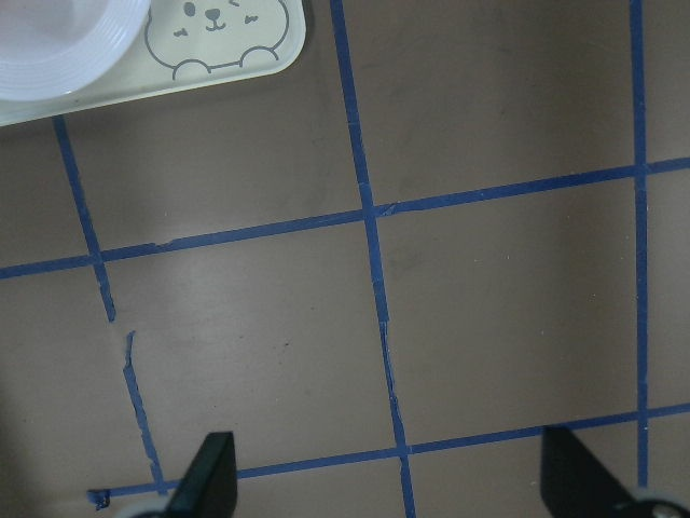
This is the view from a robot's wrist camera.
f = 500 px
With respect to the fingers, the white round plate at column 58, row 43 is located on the left.
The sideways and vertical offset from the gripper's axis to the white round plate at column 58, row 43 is 242 mm left and 207 mm up.
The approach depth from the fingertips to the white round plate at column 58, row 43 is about 255 mm.
